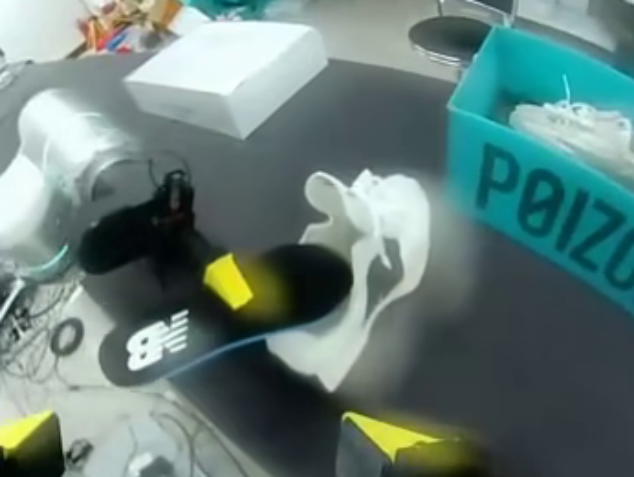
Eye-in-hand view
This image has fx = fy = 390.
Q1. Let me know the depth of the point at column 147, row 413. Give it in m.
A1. approximately 1.123 metres

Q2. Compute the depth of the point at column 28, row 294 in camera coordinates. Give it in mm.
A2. approximately 1588 millimetres

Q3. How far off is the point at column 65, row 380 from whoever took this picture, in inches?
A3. approximately 50.3 inches

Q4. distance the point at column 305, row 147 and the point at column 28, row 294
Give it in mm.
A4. approximately 1793 millimetres

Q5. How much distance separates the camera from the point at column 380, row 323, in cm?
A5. approximately 43.7 centimetres

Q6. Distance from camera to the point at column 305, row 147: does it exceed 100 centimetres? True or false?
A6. false

